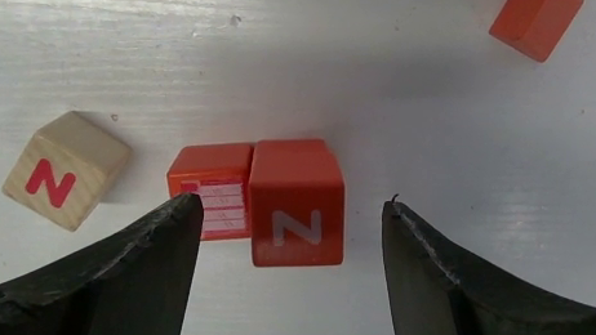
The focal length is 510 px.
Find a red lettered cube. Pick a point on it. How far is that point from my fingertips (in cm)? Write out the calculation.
Where the fingertips would meet: at (287, 209), depth ~ 14.9 cm
Red lettered cube: at (298, 187), depth ~ 15.6 cm
Forward = object depth - fingertip depth = 15.6 - 14.9 = 0.7 cm
Right of the fingertips ~ 0.3 cm
Down from the fingertips ~ -0.6 cm
Total distance = sqrt(forward**2 + right**2 + down**2) = sqrt(0.7**2 + 0.3**2 + (-0.6)**2) = 1.0 cm
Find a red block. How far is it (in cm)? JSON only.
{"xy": [545, 3], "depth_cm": 17.5}
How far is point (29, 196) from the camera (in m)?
0.18
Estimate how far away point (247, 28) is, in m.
0.20
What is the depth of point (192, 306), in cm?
23.6
